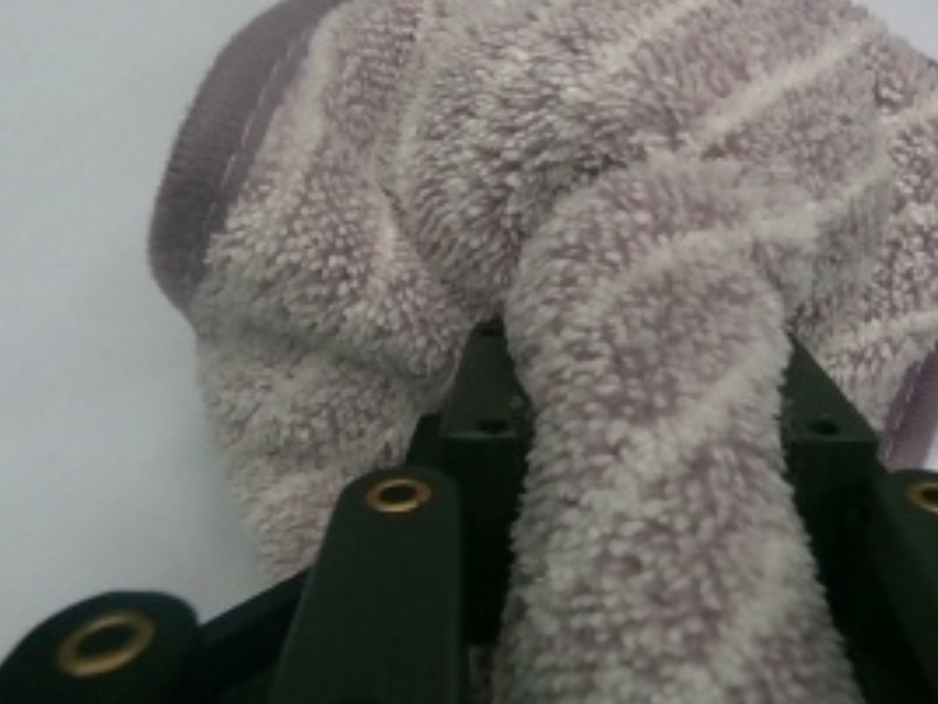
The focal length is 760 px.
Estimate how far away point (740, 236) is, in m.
0.084
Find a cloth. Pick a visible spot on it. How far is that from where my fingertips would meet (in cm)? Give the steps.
Where the fingertips would meet: at (614, 384), depth ≈ 11.4 cm
Cloth: at (596, 176), depth ≈ 8.6 cm
Forward = object depth − fingertip depth = 8.6 − 11.4 = -2.8 cm
Right of the fingertips ≈ -0.4 cm
Down from the fingertips ≈ -2.5 cm
Distance = √(forward² + right² + down²) = √((-2.8)² + (-0.4)² + (-2.5)²) = 3.8 cm
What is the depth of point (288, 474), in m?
0.090
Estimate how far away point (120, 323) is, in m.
0.134
